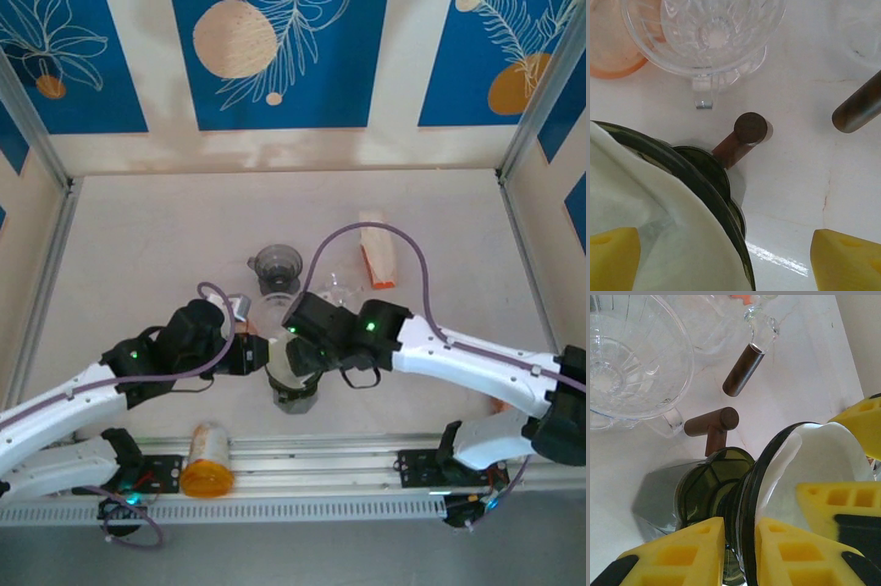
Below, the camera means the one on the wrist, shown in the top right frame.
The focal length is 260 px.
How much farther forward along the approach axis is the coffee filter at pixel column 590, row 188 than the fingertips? It's 0.8 centimeters.
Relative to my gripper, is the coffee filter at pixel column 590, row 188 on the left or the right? It's left for the coffee filter at pixel column 590, row 188.
